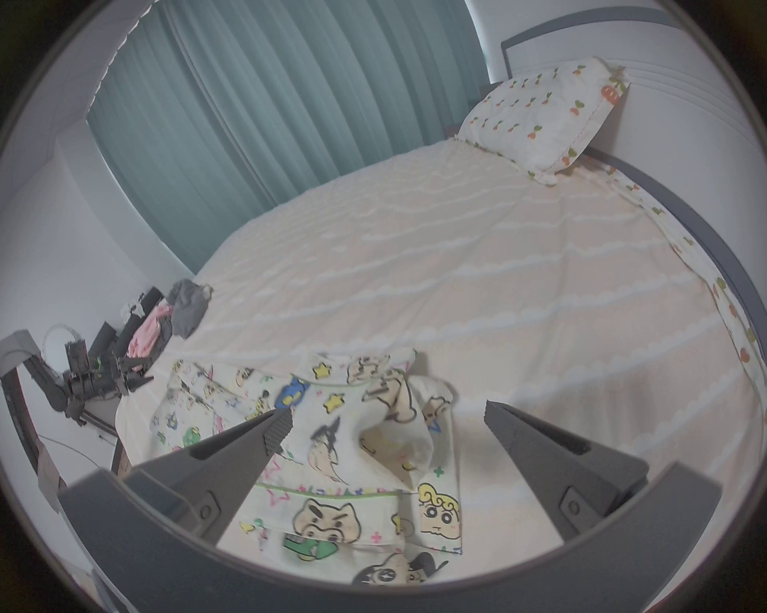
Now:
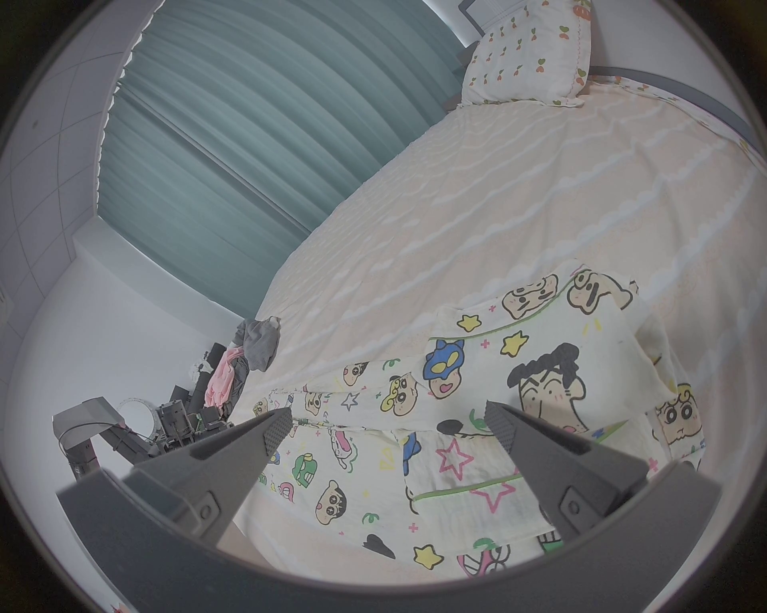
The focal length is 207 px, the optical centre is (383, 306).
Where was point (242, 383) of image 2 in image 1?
[165, 342]
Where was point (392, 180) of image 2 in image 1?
[356, 190]
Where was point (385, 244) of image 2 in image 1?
[312, 260]
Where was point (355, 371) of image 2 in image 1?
[243, 375]
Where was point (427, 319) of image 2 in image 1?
[303, 351]
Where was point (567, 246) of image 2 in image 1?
[426, 334]
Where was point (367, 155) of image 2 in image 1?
[354, 149]
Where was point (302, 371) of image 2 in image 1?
[211, 354]
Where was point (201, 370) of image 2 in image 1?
[133, 312]
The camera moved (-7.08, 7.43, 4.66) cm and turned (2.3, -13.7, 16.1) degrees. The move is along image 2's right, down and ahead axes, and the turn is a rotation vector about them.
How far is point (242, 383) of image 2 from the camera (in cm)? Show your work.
Same point in image 1: (165, 342)
Lens distortion: too large to triangulate
Depth ~ 66.5 cm
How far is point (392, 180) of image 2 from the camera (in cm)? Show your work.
Same point in image 1: (356, 190)
Lens distortion: too large to triangulate
Depth ~ 65.6 cm
